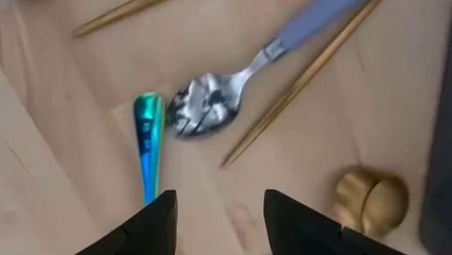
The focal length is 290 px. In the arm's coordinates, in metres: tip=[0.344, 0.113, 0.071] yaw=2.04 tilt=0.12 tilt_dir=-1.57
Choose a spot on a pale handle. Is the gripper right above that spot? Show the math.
Pale handle: at (308, 23)
Spot straight below the gripper: (227, 141)
Gap right in the picture ≈ 0.039 m
Gap up in the picture ≈ 0.069 m
Picture right, in the arm's axes = (cos(yaw), sin(yaw)) = (cos(2.04), sin(2.04)) = (-0.452, 0.892)
Picture up, in the arm's axes = (-sin(yaw), cos(yaw)) = (-0.892, -0.452)
Move = gap right × picture right + gap up × picture up = 0.039 × (-0.452, 0.892) + 0.069 × (-0.892, -0.452) = (-0.079, 0.004) m
Goal = tip + move = (0.344, 0.113) + (-0.079, 0.004) = (0.265, 0.117) m
Distance to move = √((-0.079)² + 0.004²) = 0.079 m
Lined up (within 0.02 m)? 0.079 ≥ 0.02, so no
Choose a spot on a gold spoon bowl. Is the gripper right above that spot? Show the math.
Gold spoon bowl: at (371, 198)
Spot straight below the gripper: (227, 141)
Gap right in the picture ≈ 0.089 m
Gap up in the picture ≈ -0.030 m
Picture right, in the arm's axes = (cos(yaw), sin(yaw)) = (cos(2.04), sin(2.04)) = (-0.452, 0.892)
Picture up, in the arm's axes = (-sin(yaw), cos(yaw)) = (-0.892, -0.452)
Move = gap right × picture right + gap up × picture up = 0.089 × (-0.452, 0.892) + (-0.030) × (-0.892, -0.452) = (-0.013, 0.093) m
Goal = tip + move = (0.344, 0.113) + (-0.013, 0.093) = (0.331, 0.206) m
Distance to move = √((-0.013)² + 0.093²) = 0.094 m
Lined up (within 0.02 m)? 0.094 ≥ 0.02, so no
